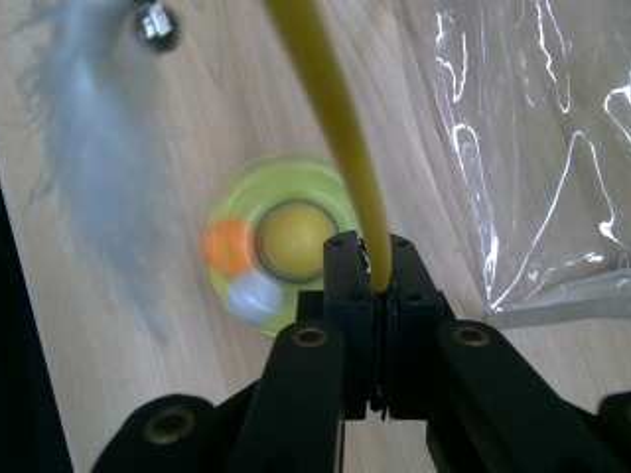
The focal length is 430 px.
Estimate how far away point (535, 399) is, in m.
0.057
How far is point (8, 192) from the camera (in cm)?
23.2
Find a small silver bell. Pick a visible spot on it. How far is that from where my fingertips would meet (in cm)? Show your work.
Where the fingertips would meet: pixel (364, 261), depth ≈ 11.2 cm
Small silver bell: pixel (154, 24), depth ≈ 25.0 cm
Ahead = object depth − fingertip depth = 25.0 − 11.2 = 13.8 cm
Right of the fingertips ≈ -11.2 cm
Down from the fingertips ≈ -13.1 cm
Total distance = √(ahead² + right² + down²) = √(13.8² + (-11.2)² + (-13.1)²) = 22.1 cm
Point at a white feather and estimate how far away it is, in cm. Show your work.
Pixel: (95, 89)
Edges: (47, 178), (168, 162)
Apparent span = √((168 − 47)² + (178 − 162)²) = 122 px
Physical span ≈ 6.6 cm
Distance from the camera = focal length × physical span / apparent span = 430 × 6.6 / 122 = 23.3 cm
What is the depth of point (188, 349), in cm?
23.5
